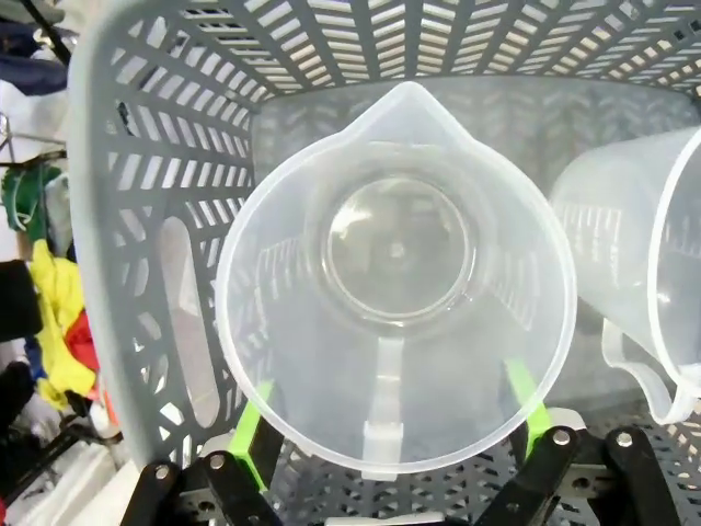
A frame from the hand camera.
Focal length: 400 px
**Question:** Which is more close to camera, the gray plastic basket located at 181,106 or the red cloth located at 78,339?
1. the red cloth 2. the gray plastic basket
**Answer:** 2.

